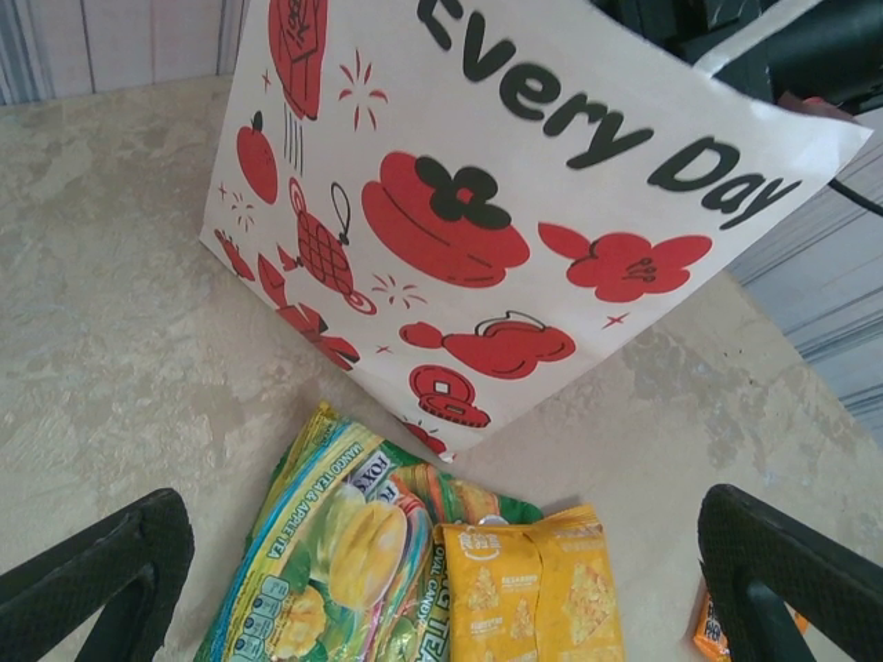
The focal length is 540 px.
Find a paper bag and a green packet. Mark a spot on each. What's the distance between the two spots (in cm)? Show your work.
Paper bag: at (471, 192), depth ≈ 17.3 cm
Green packet: at (341, 575), depth ≈ 25.1 cm
Gap across the image ≈ 16.9 cm
Depth gap = 25.1 - 17.3 = 7.8 cm
Straight-line distance = √(gap across the image² + depth gap²) = √(16.9² + 7.8²) = 18.6 cm
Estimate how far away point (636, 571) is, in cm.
35.4
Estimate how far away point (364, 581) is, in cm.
25.2
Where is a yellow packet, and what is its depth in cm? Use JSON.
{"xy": [531, 586], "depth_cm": 27.9}
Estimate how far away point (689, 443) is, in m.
0.43
